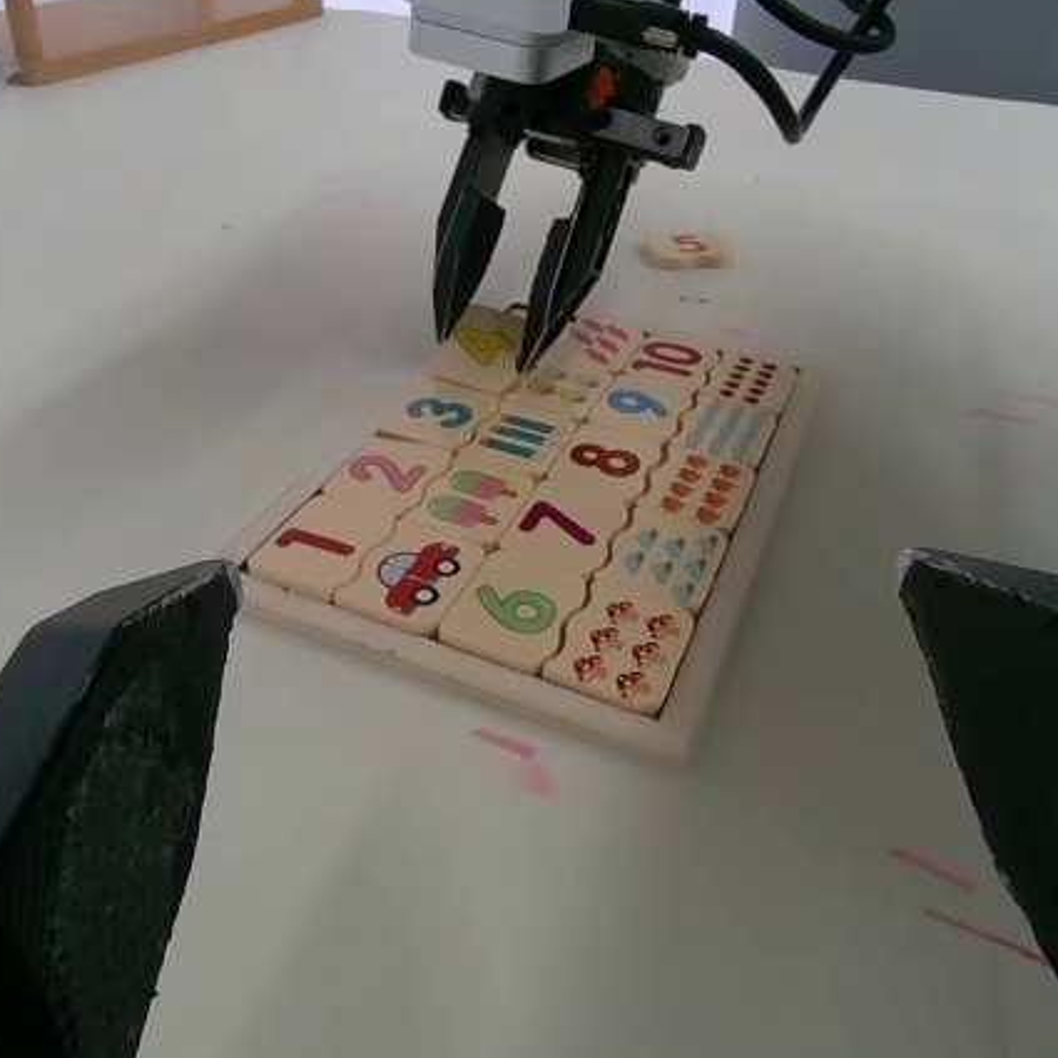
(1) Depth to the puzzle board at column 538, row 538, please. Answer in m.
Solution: 0.265
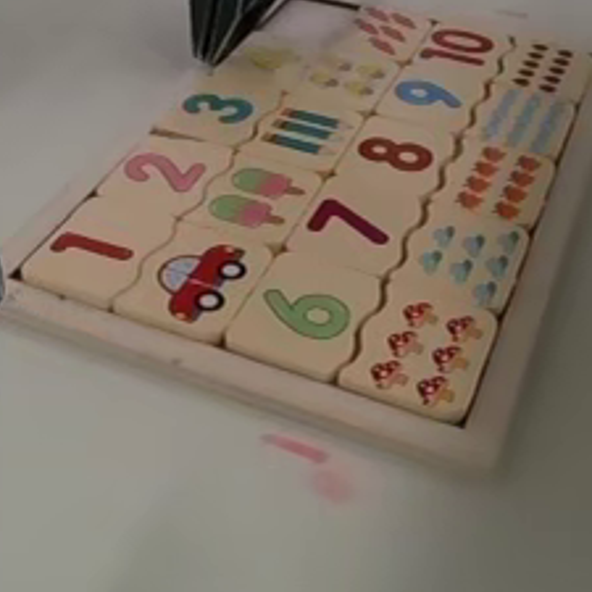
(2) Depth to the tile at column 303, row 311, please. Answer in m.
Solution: 0.241
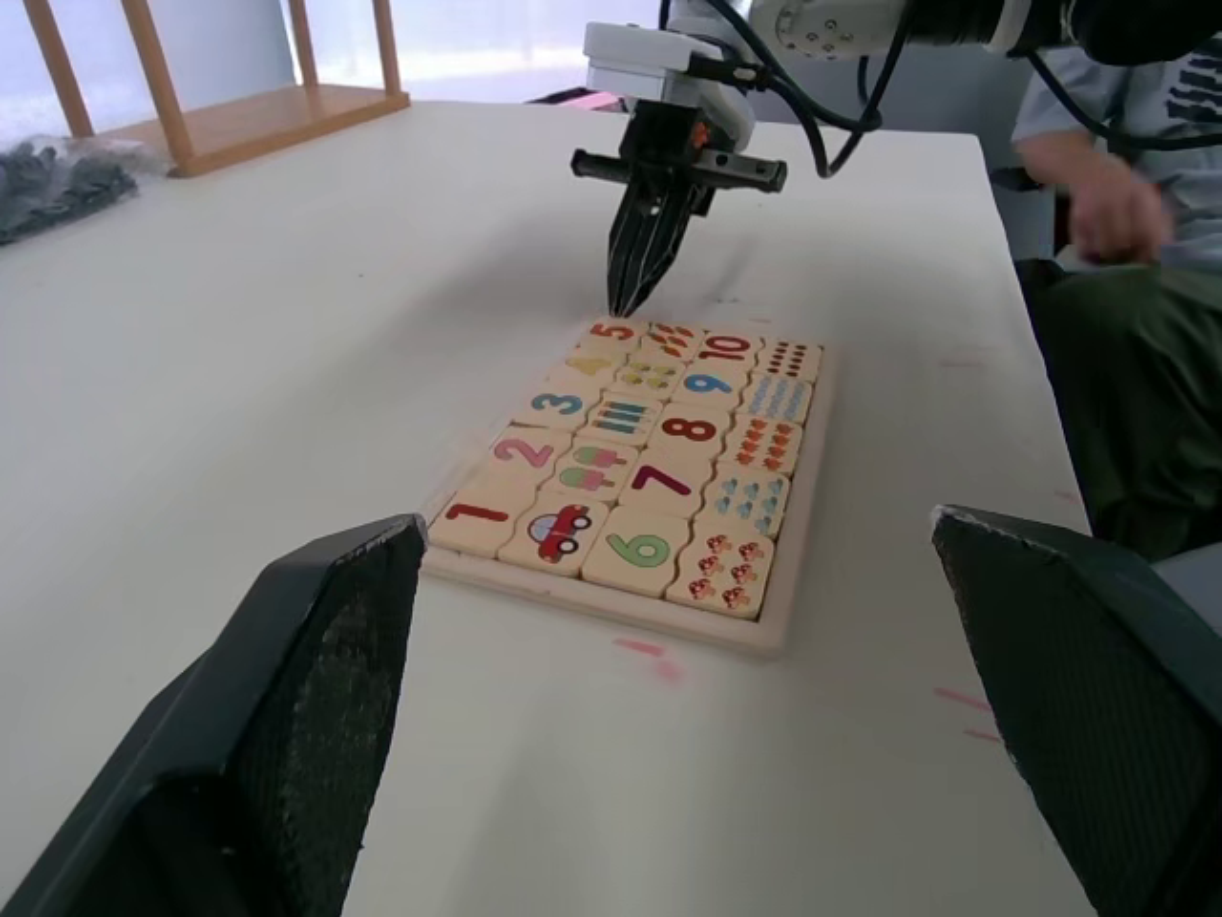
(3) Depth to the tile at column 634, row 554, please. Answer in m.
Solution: 0.239
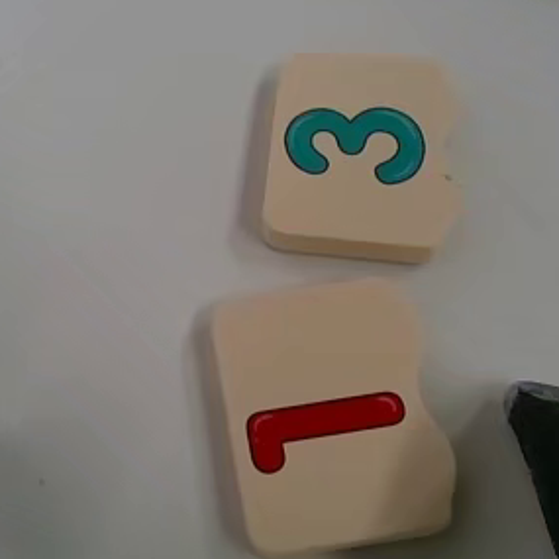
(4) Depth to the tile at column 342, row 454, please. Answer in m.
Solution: 0.099
